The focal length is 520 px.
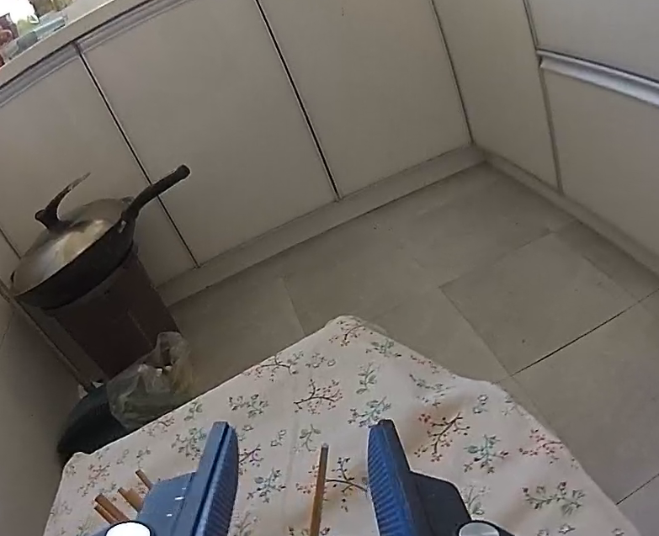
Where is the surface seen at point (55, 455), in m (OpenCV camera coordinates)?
(-0.579, 0.390, 0.936)

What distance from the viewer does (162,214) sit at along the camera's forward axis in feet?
4.03

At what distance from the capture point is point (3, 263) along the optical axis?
3.564 feet

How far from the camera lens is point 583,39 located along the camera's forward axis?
72.5 centimetres

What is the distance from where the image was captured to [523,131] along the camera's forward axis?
42.74 inches

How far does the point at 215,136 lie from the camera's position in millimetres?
1177

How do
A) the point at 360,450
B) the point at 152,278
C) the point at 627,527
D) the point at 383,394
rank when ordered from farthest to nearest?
the point at 152,278 → the point at 383,394 → the point at 360,450 → the point at 627,527

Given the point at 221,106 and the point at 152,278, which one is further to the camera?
the point at 152,278

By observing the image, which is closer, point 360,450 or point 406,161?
point 360,450

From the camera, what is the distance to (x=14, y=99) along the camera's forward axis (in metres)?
0.98

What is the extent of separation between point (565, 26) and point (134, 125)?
0.92 m

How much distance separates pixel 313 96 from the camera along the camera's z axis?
1199 millimetres

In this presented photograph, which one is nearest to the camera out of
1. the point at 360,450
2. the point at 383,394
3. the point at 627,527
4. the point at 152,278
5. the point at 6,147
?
the point at 627,527

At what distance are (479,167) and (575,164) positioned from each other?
49.8cm

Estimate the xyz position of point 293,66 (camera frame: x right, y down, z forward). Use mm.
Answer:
(-80, -474, 1148)

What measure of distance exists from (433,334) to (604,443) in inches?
15.84

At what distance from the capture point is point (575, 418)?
2.352 feet

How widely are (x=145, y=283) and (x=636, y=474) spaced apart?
1003mm

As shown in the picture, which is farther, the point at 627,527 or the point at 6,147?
the point at 6,147

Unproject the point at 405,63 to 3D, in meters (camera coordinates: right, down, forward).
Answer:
(0.191, -0.512, 1.217)

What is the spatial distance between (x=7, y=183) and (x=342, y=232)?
87.5 centimetres

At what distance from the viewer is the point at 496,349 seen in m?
0.89

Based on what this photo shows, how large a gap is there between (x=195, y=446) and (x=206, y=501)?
51.6cm
